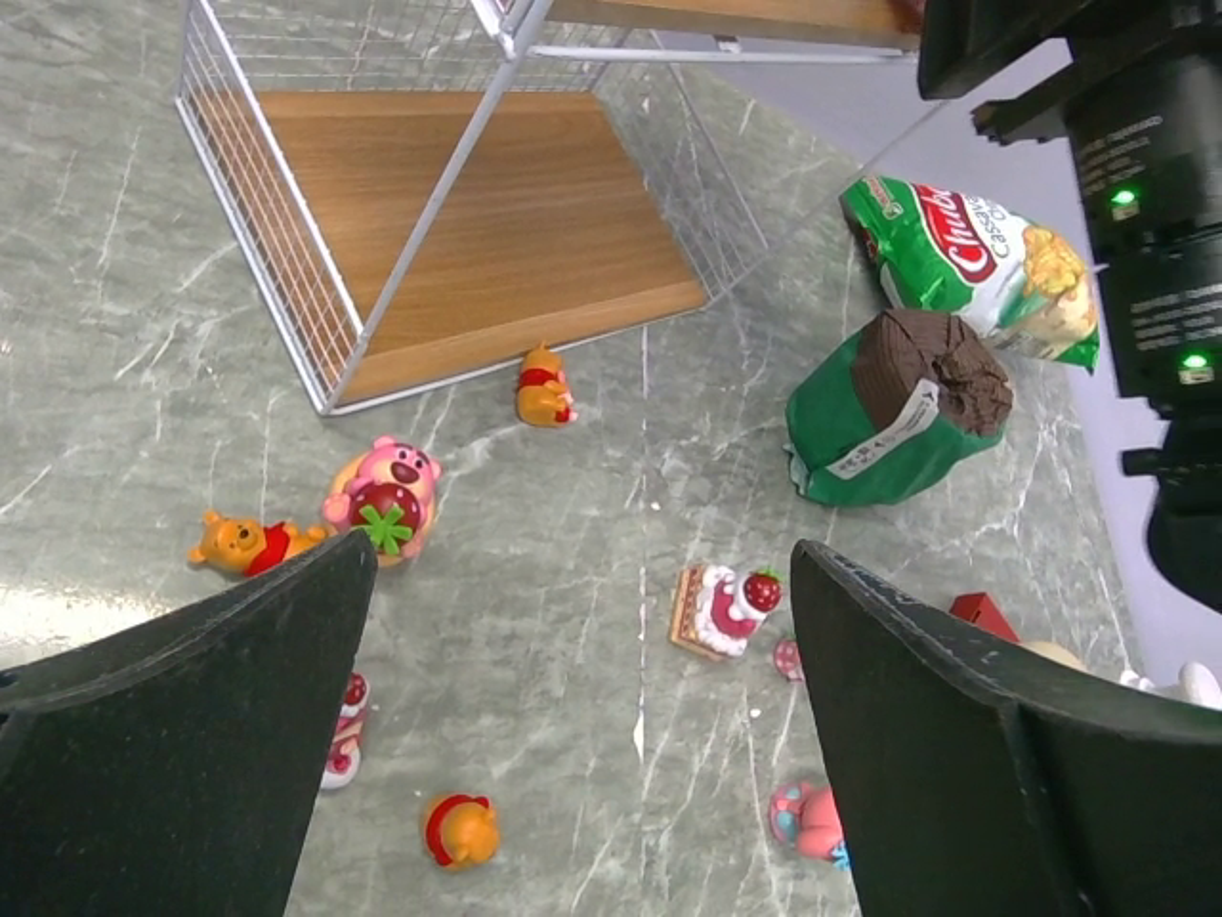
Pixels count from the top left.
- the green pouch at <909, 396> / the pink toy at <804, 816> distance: 26.6 cm.
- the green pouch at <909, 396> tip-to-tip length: 16.5 cm.
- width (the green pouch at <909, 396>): 11.6 cm.
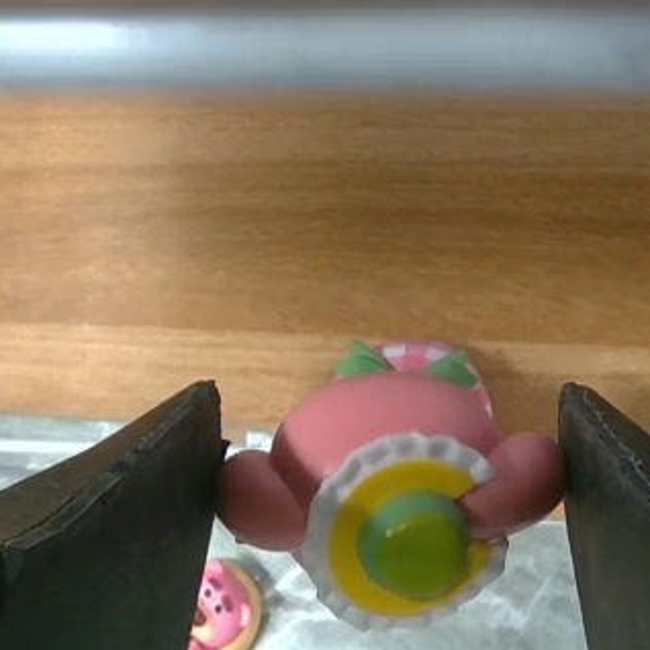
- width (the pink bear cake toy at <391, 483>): 4.1 cm.
